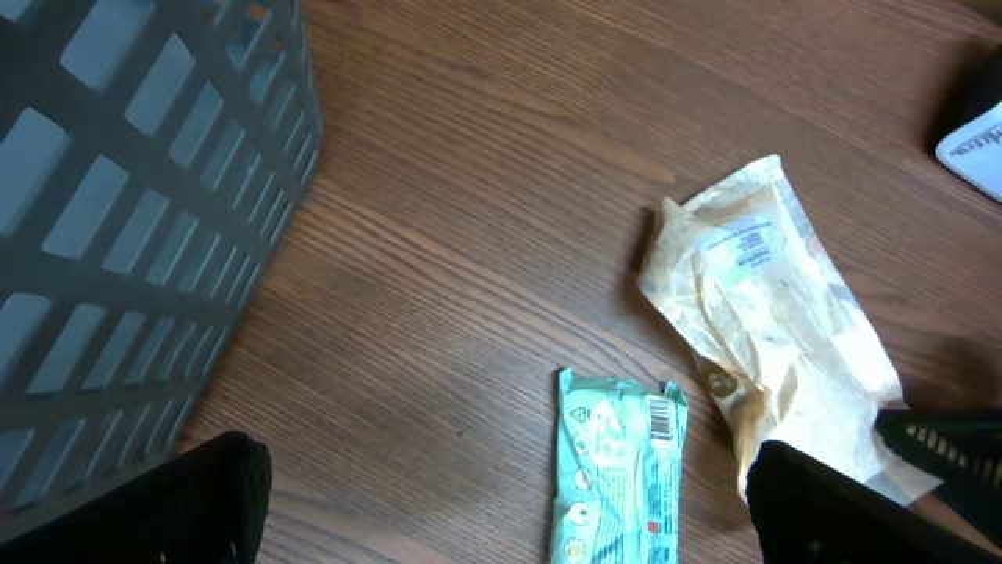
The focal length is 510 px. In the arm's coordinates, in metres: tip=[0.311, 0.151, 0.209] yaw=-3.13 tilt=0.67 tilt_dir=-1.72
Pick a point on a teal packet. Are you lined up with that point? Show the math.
Teal packet: pixel (620, 433)
Where the gripper would land if it went straight down: (457, 411)
Offset right in the image ~ 0.094 m
Offset up in the image ~ -0.011 m
Image right, in the arm's axes = (cos(yaw), sin(yaw)) = (cos(-3.13), sin(-3.13)) = (-1.000, -0.012)
Image up, in the arm's axes = (-sin(yaw), cos(yaw)) = (0.012, -1.000)
Move = offset right * image right + offset up * image up = 0.094 * (-1.000, -0.012) + (-0.011) * (0.012, -1.000) = (-0.094, 0.010) m
Target = tip + move = (0.311, 0.151) + (-0.094, 0.010) = (0.217, 0.161) m
Distance to move = sqrt((-0.094)**2 + 0.010**2) = 0.095 m
Lined up (within 0.02 m)? 0.095 >= 0.02, so no
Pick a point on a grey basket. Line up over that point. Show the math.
Grey basket: pixel (162, 127)
Where the gripper would land if it went straight down: (457, 411)
Offset right in the image ~ -0.091 m
Offset up in the image ~ 0.085 m
Image right, in the arm's axes = (cos(yaw), sin(yaw)) = (cos(-3.13), sin(-3.13)) = (-1.000, -0.012)
Image up, in the arm's axes = (-sin(yaw), cos(yaw)) = (0.012, -1.000)
Move = offset right * image right + offset up * image up = -0.091 * (-1.000, -0.012) + 0.085 * (0.012, -1.000) = (0.092, -0.084) m
Target = tip + move = (0.311, 0.151) + (0.092, -0.084) = (0.403, 0.067) m
Distance to move = sqrt(0.092**2 + (-0.084)**2) = 0.125 m
Lined up before the move (within 0.02 m)? 0.125 >= 0.02, so no
